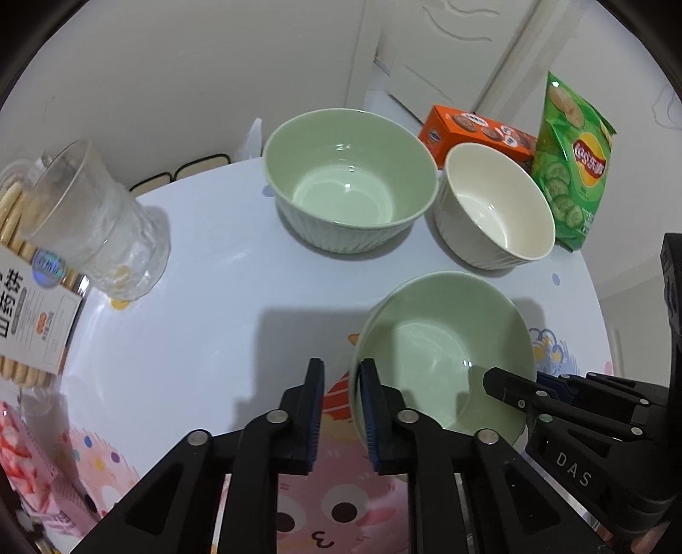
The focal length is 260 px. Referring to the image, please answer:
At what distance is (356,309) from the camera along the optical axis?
0.599 feet

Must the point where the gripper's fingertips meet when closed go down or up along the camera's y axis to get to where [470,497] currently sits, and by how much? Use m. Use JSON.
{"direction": "down", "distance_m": 0.022}

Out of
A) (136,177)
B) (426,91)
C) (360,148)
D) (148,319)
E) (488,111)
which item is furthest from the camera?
(426,91)

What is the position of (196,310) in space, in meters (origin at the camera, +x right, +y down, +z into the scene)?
(-0.105, 0.008, 0.168)

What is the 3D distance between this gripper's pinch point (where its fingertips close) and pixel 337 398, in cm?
4.5

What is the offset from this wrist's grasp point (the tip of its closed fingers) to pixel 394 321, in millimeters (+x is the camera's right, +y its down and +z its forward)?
(32, -21, 32)

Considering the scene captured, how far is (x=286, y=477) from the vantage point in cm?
14.4

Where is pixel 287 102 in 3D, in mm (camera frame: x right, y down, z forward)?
(-171, -602, 628)

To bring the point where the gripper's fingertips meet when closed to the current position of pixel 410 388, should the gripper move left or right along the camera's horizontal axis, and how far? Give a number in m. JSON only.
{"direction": "right", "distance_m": 0.045}

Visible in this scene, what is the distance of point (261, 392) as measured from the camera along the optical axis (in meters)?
0.159

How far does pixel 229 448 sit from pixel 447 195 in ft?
0.607

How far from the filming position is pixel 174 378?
15.3 centimetres

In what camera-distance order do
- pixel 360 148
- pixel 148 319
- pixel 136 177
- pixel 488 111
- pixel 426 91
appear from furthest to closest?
pixel 426 91, pixel 488 111, pixel 136 177, pixel 360 148, pixel 148 319

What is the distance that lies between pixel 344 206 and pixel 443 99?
139.1 cm

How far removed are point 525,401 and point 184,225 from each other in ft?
0.874

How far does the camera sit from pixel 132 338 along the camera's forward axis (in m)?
0.155

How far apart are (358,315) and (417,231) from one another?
0.289ft

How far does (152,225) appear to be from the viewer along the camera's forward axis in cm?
15.7

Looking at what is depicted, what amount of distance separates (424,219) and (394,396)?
0.169 metres

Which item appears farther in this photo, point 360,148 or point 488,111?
point 488,111

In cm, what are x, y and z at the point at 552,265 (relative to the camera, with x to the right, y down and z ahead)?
(23.3, -3.8, 22.3)

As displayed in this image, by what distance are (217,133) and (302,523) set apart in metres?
0.933

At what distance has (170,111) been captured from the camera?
48.5 centimetres

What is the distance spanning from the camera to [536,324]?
0.199 m

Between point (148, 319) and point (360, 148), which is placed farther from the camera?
point (360, 148)

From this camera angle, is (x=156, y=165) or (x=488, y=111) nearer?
(x=156, y=165)

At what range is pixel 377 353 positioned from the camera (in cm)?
16.4
